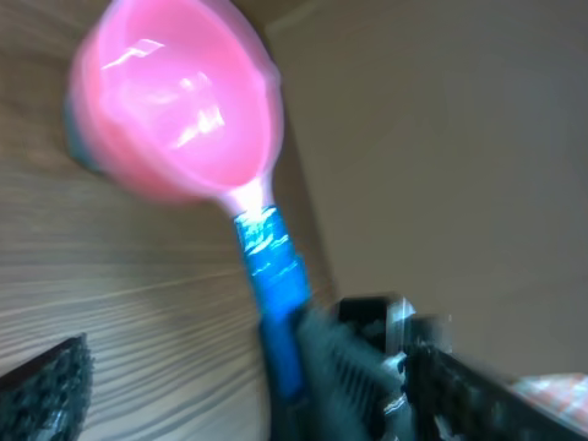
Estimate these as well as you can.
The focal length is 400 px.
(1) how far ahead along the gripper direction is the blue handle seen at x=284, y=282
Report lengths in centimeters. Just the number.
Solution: 6.0
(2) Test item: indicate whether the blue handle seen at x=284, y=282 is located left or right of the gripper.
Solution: right
